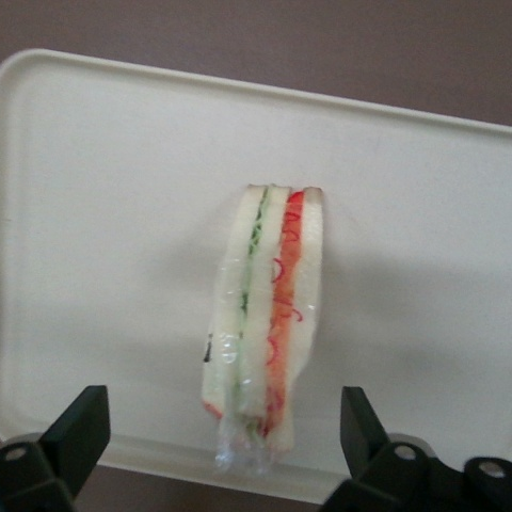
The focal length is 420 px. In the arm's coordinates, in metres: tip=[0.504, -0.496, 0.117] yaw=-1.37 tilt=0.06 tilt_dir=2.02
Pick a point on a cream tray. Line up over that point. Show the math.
Cream tray: at (108, 213)
Where the gripper would land: (238, 352)
Error right in the image ≈ -0.089 m
Error up in the image ≈ 0.064 m
Image right, in the arm's axes = (cos(yaw), sin(yaw)) = (cos(-1.37), sin(-1.37)) = (0.199, -0.980)
Image up, in the arm's axes = (-sin(yaw), cos(yaw)) = (0.980, 0.199)
Move = error right × image right + error up × image up = -0.089 × (0.199, -0.980) + 0.064 × (0.980, 0.199) = (0.045, 0.100) m
New position = tip + move = (0.504, -0.496) + (0.045, 0.100) = (0.549, -0.396) m
Length of the move = √(0.045² + 0.100²) = 0.110 m
Already lined up (within 0.02 m)? 0.110 ≥ 0.02, so no
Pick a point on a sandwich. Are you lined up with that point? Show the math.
Sandwich: at (267, 320)
Where the gripper would land: (238, 352)
Error right in the image ≈ 0.014 m
Error up in the image ≈ 0.015 m
Image right, in the arm's axes = (cos(yaw), sin(yaw)) = (cos(-1.37), sin(-1.37)) = (0.199, -0.980)
Image up, in the arm's axes = (-sin(yaw), cos(yaw)) = (0.980, 0.199)
Move = error right × image right + error up × image up = 0.014 × (0.199, -0.980) + 0.015 × (0.980, 0.199) = (0.017, -0.011) m
New position = tip + move = (0.504, -0.496) + (0.017, -0.011) = (0.521, -0.507) m
Length of the move = √(0.017² + (-0.011)²) = 0.02025 m
Lined up (within 0.02 m)? 0.02025 ≥ 0.02, so no
